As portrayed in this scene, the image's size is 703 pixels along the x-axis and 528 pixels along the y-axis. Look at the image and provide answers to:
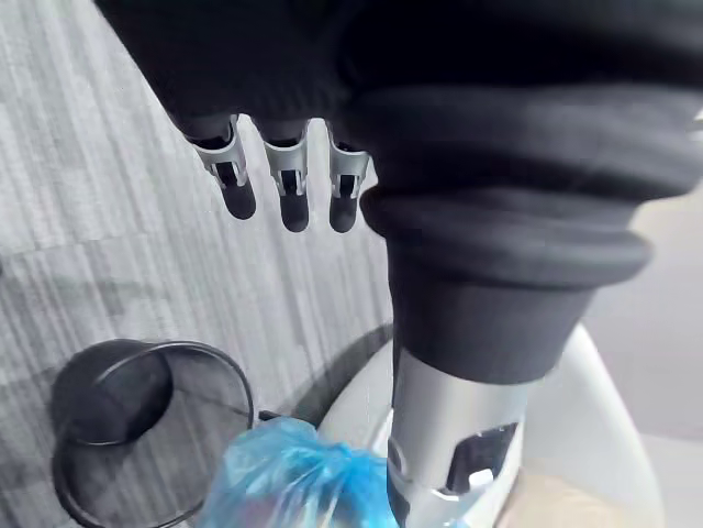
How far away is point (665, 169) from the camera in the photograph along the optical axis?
5.6 centimetres

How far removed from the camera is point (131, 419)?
53.7cm

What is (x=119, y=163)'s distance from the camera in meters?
0.515

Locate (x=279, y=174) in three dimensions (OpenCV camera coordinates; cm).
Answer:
(-3.8, -4.7, 15.7)

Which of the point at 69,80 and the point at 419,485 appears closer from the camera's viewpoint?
the point at 419,485

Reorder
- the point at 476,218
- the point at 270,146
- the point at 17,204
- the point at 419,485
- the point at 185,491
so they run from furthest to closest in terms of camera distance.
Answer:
the point at 185,491 > the point at 17,204 > the point at 270,146 > the point at 419,485 > the point at 476,218

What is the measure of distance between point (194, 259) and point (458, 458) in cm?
61.5

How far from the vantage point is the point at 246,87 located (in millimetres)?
76

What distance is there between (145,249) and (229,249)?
141 mm

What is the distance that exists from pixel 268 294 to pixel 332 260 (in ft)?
0.658

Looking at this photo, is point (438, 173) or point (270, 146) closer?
point (438, 173)

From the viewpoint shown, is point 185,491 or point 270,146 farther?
point 185,491

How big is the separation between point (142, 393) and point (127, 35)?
616mm

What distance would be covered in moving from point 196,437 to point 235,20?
70.8cm

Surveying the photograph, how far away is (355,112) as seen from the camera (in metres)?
0.065

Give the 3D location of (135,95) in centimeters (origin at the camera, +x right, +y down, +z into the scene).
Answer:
(-35.5, -28.3, 52.7)

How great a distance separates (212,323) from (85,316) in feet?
0.623

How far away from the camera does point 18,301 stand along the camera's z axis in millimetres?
439

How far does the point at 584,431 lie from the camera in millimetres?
905

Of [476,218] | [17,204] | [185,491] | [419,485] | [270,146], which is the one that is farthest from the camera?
[185,491]

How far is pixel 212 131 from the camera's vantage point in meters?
0.108

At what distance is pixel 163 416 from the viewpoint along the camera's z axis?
0.576 m

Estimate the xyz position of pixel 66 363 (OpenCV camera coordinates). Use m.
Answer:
(-0.422, 0.128, 0.478)
